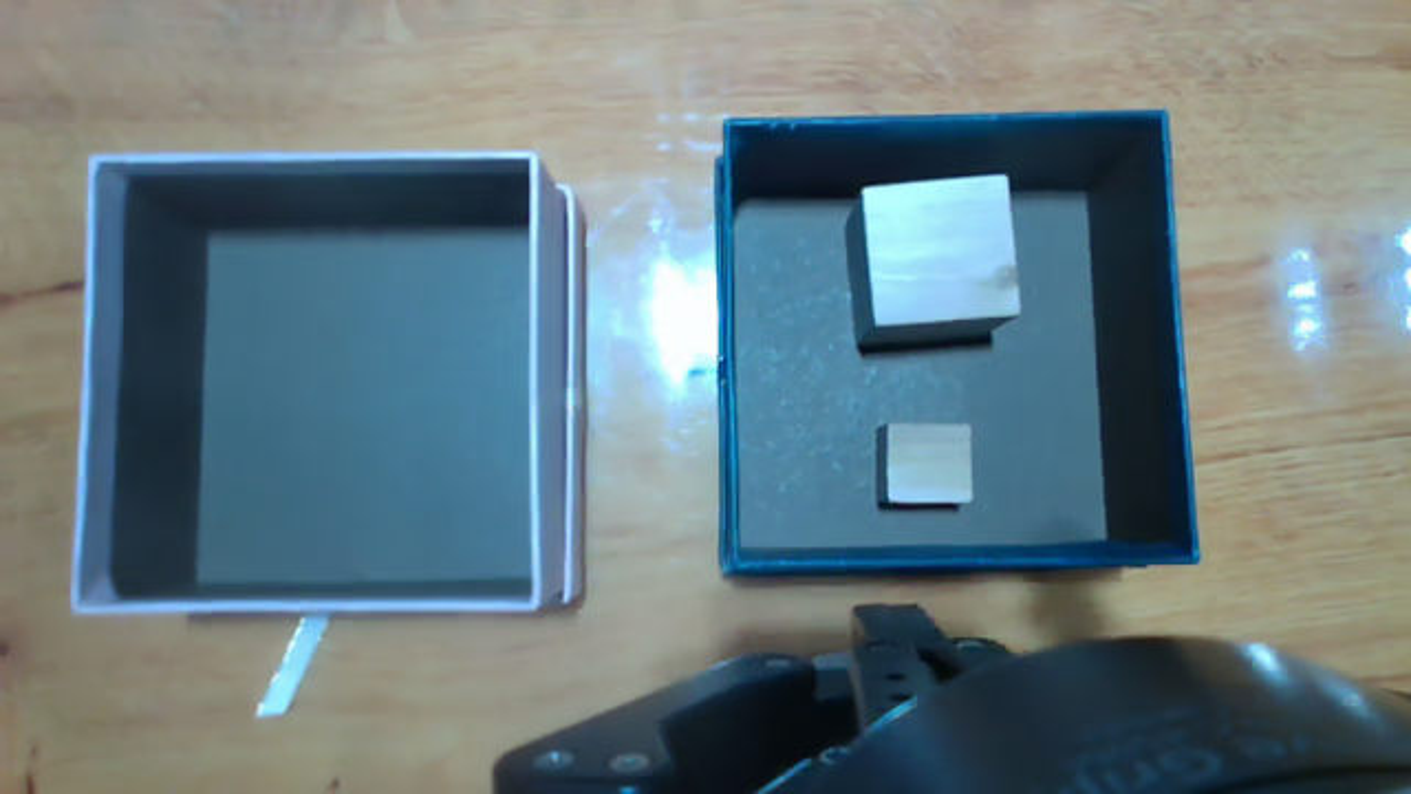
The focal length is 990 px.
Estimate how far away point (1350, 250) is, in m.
0.401
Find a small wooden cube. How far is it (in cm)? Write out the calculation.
Position in the image: (922, 451)
Endpoints: (878, 465), (971, 465)
Apparent span = 971 - 878 = 93 px
True span ~ 3.3 cm
Distance = focal length * true span / apparent span = 990 * 3.3 / 93 = 35.1 cm
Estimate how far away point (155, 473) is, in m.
0.354
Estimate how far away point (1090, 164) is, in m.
0.363
